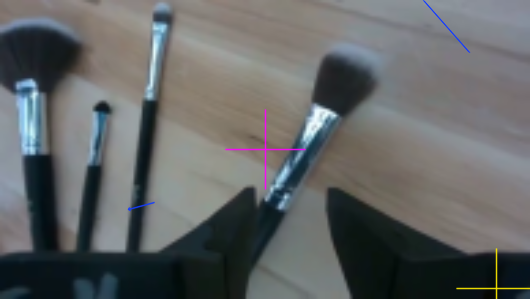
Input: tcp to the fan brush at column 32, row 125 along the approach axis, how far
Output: Approx. 6.0cm
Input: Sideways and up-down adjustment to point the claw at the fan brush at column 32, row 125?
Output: Left by 15.1cm, up by 1.4cm
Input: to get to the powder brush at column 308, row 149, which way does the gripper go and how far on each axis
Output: Right by 0.8cm, up by 1.6cm, forward by 1.1cm
